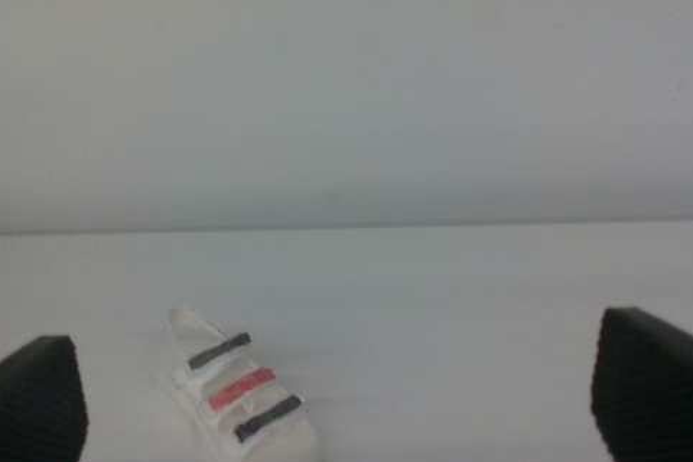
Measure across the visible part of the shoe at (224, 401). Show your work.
Actual size ≈ 5.0 cm
Edges: (190, 422), (274, 371)
Size in pixels = √((274 − 190)² + (422 − 371)²) = 98 px
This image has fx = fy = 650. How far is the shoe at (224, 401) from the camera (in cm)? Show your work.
Distance from the camera = focal length × actual size ÷ size in pixels = 650 × 5.0 ÷ 98 = 33.2 cm
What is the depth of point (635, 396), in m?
0.10
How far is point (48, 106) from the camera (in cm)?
60.3
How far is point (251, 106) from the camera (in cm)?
61.5
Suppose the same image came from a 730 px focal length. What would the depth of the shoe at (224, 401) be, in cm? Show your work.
Distance from the camera = focal length × actual size ÷ size in pixels = 730 × 5.0 ÷ 98 = 37.2 cm
